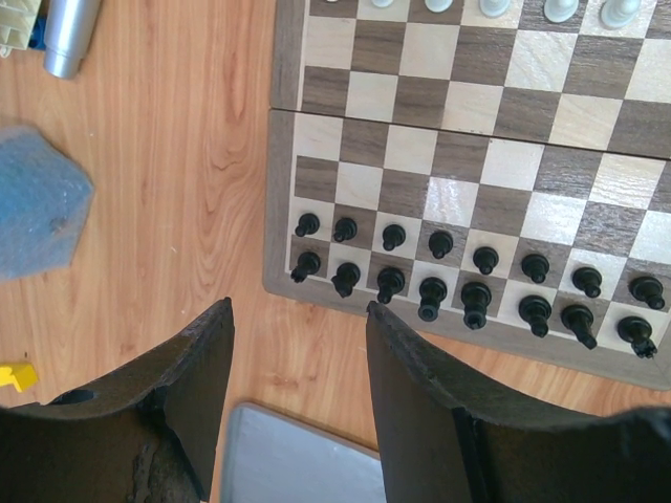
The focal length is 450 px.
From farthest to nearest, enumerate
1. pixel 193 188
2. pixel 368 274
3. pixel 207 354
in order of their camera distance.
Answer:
1. pixel 193 188
2. pixel 368 274
3. pixel 207 354

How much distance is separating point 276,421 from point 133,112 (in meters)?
0.312

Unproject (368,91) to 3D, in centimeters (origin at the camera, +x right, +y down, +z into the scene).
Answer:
(2.0, -10.1, 29.0)

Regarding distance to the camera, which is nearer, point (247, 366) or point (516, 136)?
point (516, 136)

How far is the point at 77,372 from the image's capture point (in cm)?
51.2

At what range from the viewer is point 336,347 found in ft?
1.294

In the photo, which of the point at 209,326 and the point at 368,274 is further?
the point at 368,274

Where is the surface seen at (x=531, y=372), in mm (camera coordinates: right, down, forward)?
(147, 91, 350)

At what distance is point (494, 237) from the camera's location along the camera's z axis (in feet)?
0.982

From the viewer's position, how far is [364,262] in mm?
332

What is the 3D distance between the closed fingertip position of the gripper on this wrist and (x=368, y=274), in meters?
0.189

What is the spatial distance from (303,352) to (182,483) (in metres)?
0.330

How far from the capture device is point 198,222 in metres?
0.391

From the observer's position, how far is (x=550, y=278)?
0.298 m

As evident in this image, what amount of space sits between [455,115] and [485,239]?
0.081 metres

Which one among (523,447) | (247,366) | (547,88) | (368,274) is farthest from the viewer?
(247,366)

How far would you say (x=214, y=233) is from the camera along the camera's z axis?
390 millimetres

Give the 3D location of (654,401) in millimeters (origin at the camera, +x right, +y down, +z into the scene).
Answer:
(224, 106, 331)

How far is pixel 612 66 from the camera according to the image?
0.251 m

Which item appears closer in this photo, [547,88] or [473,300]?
[547,88]

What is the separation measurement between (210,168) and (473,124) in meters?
0.207

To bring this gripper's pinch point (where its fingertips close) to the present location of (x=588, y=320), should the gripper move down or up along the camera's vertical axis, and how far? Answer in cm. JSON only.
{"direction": "down", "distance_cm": 2.4}

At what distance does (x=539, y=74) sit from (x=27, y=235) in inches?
15.70

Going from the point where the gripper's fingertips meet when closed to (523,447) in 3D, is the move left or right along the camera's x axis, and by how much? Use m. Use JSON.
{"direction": "right", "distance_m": 0.032}

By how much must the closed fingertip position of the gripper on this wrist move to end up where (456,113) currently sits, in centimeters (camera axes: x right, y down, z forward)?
(8.5, -10.2, 13.1)

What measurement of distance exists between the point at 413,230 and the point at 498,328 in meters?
0.090

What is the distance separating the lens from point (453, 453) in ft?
0.214
